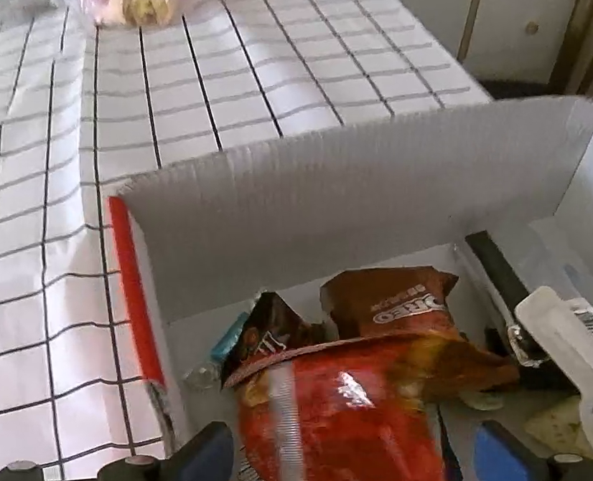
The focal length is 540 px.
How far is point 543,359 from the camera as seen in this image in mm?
232

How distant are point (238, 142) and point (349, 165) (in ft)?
0.532

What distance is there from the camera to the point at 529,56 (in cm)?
98.7

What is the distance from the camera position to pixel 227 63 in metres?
0.470

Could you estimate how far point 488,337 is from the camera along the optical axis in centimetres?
28.1

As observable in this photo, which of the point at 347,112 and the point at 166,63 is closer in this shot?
the point at 347,112

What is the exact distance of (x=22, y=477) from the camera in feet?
0.272

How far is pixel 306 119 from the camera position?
413 millimetres

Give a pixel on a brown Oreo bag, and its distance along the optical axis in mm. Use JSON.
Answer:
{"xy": [396, 302], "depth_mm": 246}

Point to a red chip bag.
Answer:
[347, 457]

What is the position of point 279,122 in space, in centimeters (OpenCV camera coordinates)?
(-1.4, -9.3, 41.4)

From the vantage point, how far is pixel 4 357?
28.8cm

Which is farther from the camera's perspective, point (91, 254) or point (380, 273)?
point (91, 254)

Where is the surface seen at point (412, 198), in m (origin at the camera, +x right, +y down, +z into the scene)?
(0.063, -0.024, 0.292)

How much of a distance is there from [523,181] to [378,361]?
6.63 inches

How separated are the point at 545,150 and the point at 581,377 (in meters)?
0.144

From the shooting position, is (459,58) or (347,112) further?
(459,58)

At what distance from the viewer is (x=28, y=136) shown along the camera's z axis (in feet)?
1.352

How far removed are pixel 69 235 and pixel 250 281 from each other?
0.137 meters
